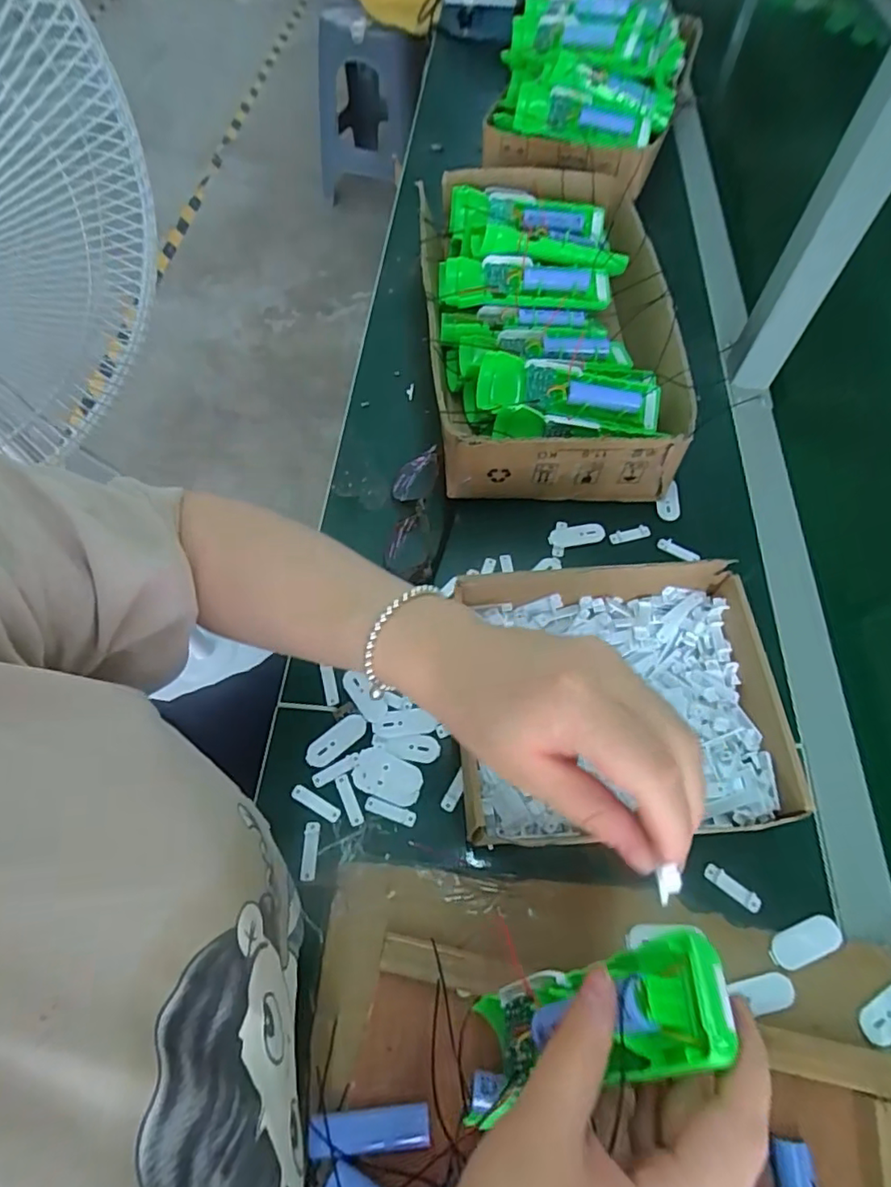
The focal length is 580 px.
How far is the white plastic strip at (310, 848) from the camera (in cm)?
40.6
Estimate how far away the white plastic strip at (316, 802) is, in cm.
41.9
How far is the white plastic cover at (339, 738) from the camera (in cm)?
44.3
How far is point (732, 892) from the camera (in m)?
0.389
